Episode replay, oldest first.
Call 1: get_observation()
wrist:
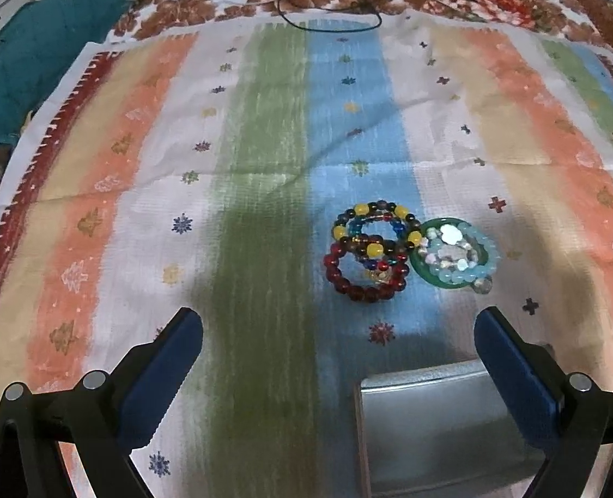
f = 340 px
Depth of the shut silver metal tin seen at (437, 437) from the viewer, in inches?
8.5
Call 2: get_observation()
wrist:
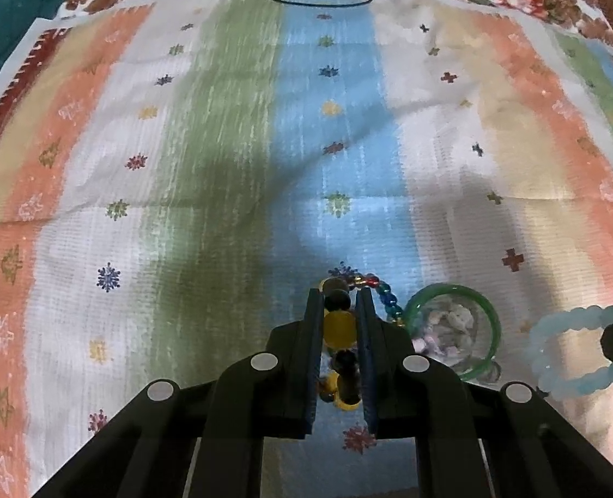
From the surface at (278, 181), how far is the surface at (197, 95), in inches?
5.7
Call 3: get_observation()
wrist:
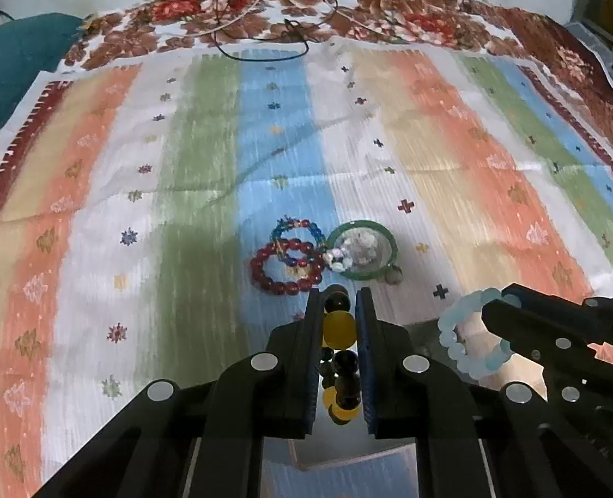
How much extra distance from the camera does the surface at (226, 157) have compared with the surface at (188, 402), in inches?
13.9
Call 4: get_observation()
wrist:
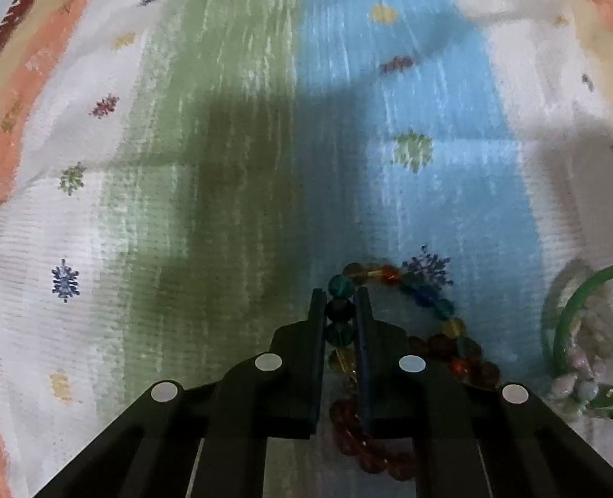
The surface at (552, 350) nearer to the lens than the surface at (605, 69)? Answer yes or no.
yes
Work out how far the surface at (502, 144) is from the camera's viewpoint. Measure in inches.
5.7
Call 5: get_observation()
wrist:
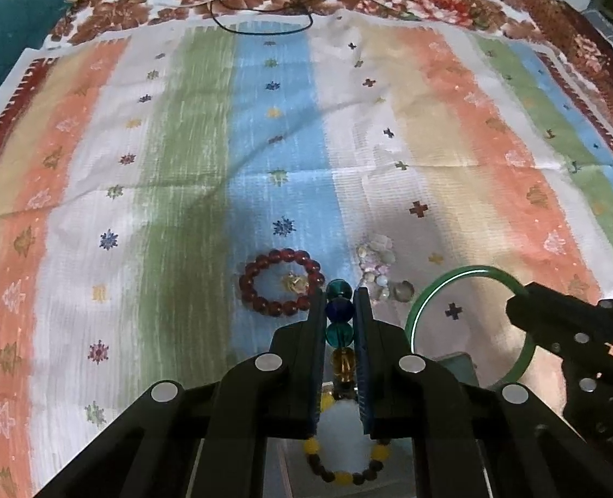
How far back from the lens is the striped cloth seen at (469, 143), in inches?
15.7
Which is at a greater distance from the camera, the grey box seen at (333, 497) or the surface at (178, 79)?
surface at (178, 79)
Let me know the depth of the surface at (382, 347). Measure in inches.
3.4
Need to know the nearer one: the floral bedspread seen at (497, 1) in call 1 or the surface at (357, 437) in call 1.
surface at (357, 437) in call 1
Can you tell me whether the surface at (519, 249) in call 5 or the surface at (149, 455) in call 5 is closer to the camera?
surface at (149, 455) in call 5
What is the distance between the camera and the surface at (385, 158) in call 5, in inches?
14.6
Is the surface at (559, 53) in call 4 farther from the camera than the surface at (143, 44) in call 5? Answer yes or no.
no
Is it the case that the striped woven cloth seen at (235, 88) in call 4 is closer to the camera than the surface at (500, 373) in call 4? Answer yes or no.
no
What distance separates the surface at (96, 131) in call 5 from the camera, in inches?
14.8
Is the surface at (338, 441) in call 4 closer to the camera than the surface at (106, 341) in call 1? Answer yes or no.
yes
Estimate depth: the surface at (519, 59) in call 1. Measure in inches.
18.1
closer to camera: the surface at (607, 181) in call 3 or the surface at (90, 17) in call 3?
surface at (607, 181) in call 3
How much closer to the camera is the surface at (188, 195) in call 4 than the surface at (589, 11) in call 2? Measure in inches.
10.8
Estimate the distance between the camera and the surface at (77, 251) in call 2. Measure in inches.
9.5
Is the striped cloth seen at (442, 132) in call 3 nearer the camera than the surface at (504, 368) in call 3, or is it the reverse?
surface at (504, 368) in call 3
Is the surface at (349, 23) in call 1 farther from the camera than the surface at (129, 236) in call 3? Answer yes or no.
yes
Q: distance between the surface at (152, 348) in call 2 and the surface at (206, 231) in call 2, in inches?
3.9
